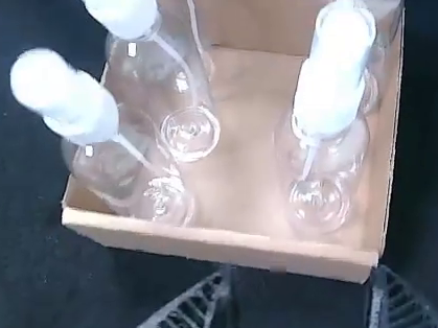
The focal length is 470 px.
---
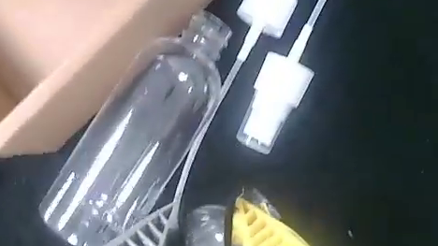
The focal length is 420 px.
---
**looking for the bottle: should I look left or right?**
left

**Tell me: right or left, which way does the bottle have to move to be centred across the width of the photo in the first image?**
right

